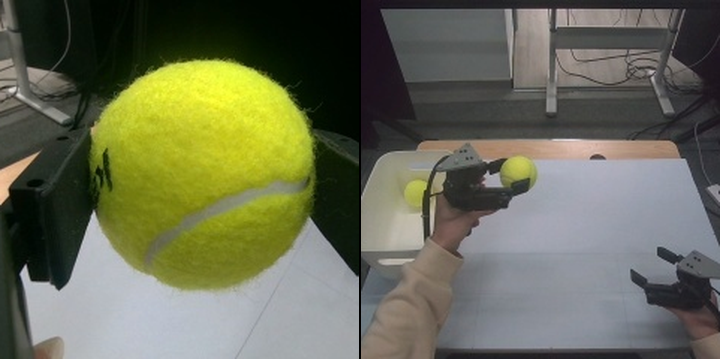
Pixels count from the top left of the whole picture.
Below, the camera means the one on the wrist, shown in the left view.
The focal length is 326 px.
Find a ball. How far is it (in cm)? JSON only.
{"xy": [202, 174], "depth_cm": 7.7}
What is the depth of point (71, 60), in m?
1.910
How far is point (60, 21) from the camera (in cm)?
177.8
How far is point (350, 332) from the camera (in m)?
0.322
